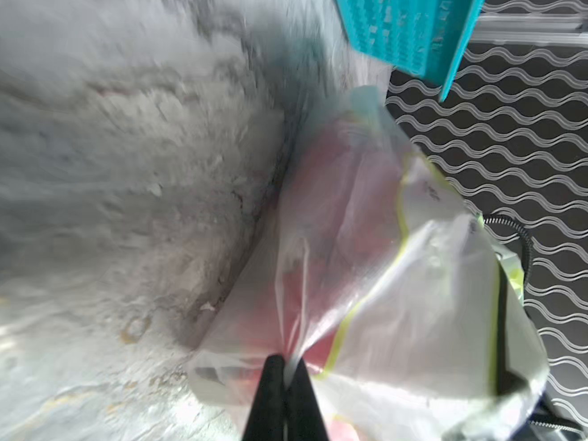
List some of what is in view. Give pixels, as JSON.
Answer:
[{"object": "bag", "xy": [401, 276]}]

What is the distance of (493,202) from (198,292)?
718mm

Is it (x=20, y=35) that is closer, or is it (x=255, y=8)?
(x=20, y=35)

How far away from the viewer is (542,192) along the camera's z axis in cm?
64.3

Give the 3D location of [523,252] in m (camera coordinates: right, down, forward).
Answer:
(0.478, 0.061, 0.635)

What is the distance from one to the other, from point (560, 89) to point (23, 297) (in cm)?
90.8

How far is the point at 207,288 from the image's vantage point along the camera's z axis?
0.16 metres

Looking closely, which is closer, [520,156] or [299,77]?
[299,77]

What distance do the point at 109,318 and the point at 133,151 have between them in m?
0.06

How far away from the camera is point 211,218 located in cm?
15.3

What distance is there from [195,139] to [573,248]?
0.79 meters

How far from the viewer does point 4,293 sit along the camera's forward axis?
0.08 metres

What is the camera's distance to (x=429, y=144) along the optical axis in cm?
72.4

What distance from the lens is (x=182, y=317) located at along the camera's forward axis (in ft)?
0.49

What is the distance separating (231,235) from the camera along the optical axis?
0.17 meters

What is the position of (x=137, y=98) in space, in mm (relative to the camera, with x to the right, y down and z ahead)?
(-53, -39, 99)

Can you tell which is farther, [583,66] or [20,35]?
[583,66]

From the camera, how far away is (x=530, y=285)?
2.110 feet
